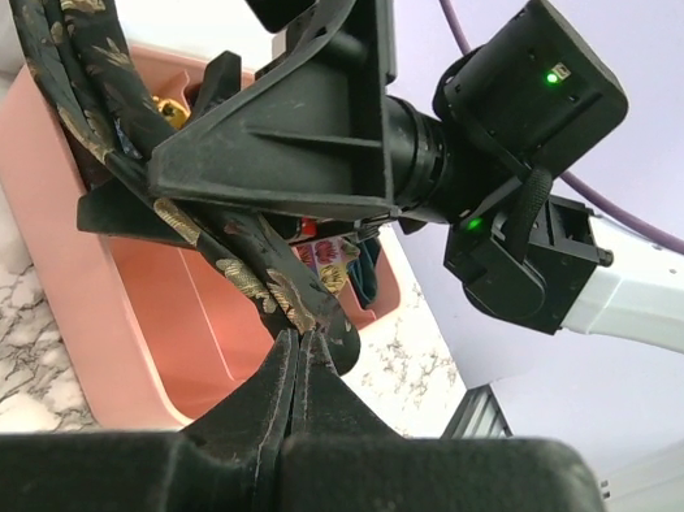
Comparing how far the spot at (617, 381) and the spot at (286, 290) are from the camera, the nearer is the spot at (286, 290).
From the lens, the spot at (52, 79) is about 7.3 inches away.
Between the spot at (330, 384) and the spot at (431, 215), the greater distance from the camera belongs to the spot at (431, 215).
Of the spot at (122, 85) and the spot at (0, 186), the more remote from the camera is the spot at (0, 186).
